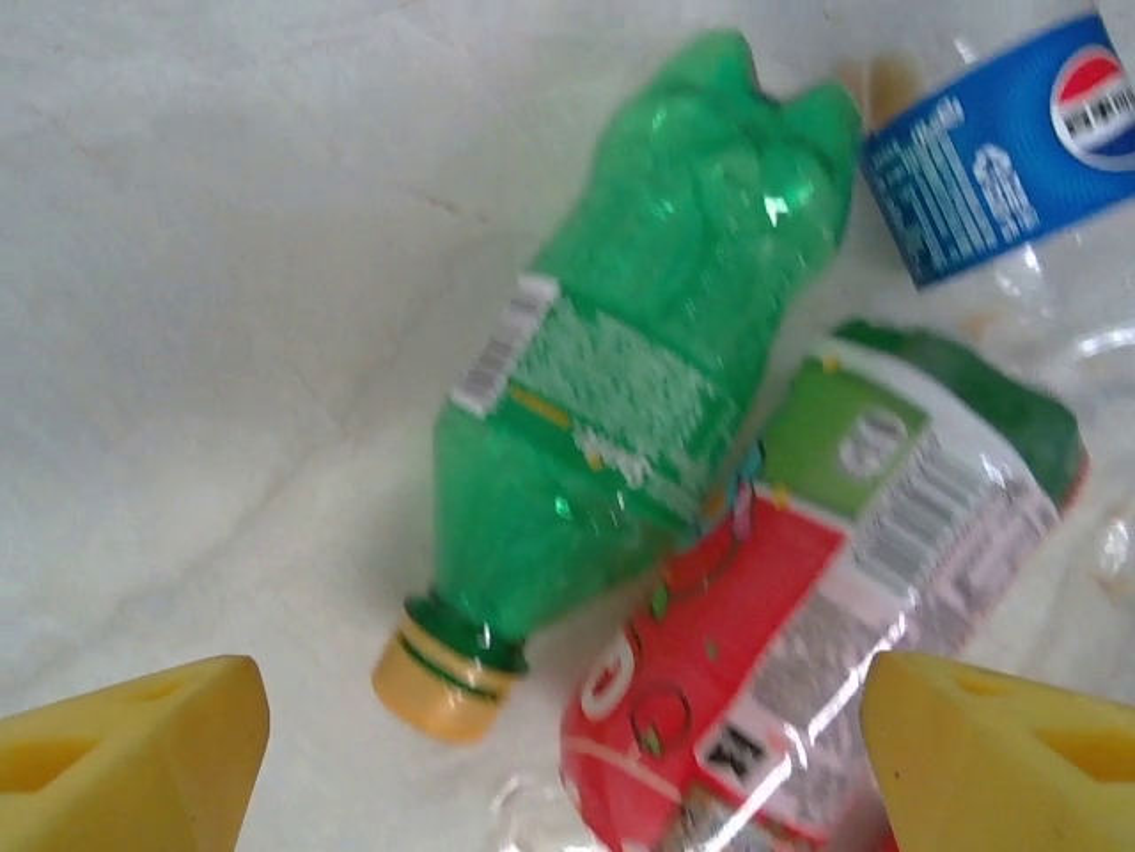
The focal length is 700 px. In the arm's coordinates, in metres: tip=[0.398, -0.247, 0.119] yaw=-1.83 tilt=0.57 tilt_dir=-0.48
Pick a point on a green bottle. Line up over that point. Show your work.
Green bottle: at (623, 391)
Going straight down, the gripper lands at: (524, 620)
Error right in the picture ≈ 0.017 m
Error up in the picture ≈ 0.045 m
Picture right, in the arm's axes = (cos(yaw), sin(yaw)) = (cos(-1.83), sin(-1.83)) = (-0.256, -0.967)
Picture up, in the arm's axes = (-sin(yaw), cos(yaw)) = (0.967, -0.256)
Move = error right × picture right + error up × picture up = 0.017 × (-0.256, -0.967) + 0.045 × (0.967, -0.256) = (0.039, -0.028) m
New position = tip + move = (0.398, -0.247) + (0.039, -0.028) = (0.437, -0.275) m
Length of the move = √(0.039² + (-0.028)²) = 0.048 m
Lined up already (within 0.02 m)? 0.048 ≥ 0.02, so no
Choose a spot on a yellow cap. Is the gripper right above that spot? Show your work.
Yellow cap: at (435, 684)
Going straight down, the gripper lands at: (524, 620)
Error right in the picture ≈ -0.019 m
Error up in the picture ≈ -0.013 m
Picture right, in the arm's axes = (cos(yaw), sin(yaw)) = (cos(-1.83), sin(-1.83)) = (-0.256, -0.967)
Picture up, in the arm's axes = (-sin(yaw), cos(yaw)) = (0.967, -0.256)
Move = error right × picture right + error up × picture up = -0.019 × (-0.256, -0.967) + (-0.013) × (0.967, -0.256) = (-0.008, 0.022) m
New position = tip + move = (0.398, -0.247) + (-0.008, 0.022) = (0.390, -0.225) m
Length of the move = √((-0.008)² + 0.022²) = 0.023 m
Lined up (within 0.02 m)? 0.023 ≥ 0.02, so no
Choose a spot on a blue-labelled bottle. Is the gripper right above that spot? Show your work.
Blue-labelled bottle: at (1002, 142)
Going straight down, the gripper lands at: (524, 620)
Error right in the picture ≈ 0.104 m
Error up in the picture ≈ 0.102 m
Picture right, in the arm's axes = (cos(yaw), sin(yaw)) = (cos(-1.83), sin(-1.83)) = (-0.256, -0.967)
Picture up, in the arm's axes = (-sin(yaw), cos(yaw)) = (0.967, -0.256)
Move = error right × picture right + error up × picture up = 0.104 × (-0.256, -0.967) + 0.102 × (0.967, -0.256) = (0.072, -0.127) m
New position = tip + move = (0.398, -0.247) + (0.072, -0.127) = (0.470, -0.374) m
Length of the move = √(0.072² + (-0.127)²) = 0.146 m
Lined up (within 0.02 m)? 0.146 ≥ 0.02, so no
